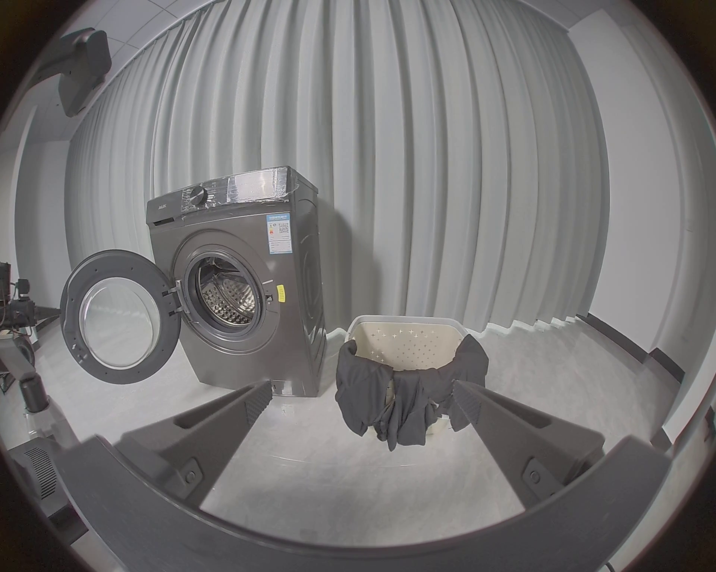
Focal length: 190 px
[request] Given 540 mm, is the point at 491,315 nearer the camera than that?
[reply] No
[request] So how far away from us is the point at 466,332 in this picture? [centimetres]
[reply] 57.3
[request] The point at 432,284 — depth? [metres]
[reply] 1.051
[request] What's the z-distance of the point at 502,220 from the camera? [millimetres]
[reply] 891
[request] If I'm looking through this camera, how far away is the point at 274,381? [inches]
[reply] 27.1
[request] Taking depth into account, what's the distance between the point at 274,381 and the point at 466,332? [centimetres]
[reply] 73.1
